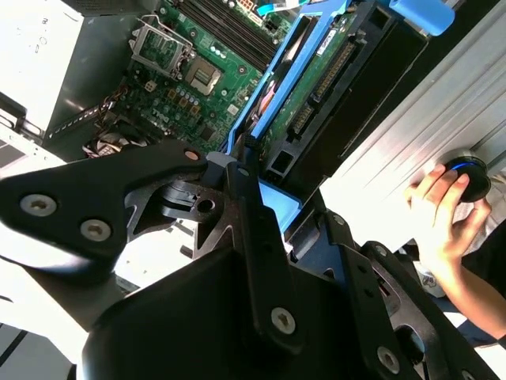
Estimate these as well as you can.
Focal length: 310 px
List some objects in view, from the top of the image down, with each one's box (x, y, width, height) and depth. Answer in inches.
1. green circuit board: [113, 1, 150, 152], 17.3 in
2. green circuit board: [261, 14, 95, 142], 5.3 in

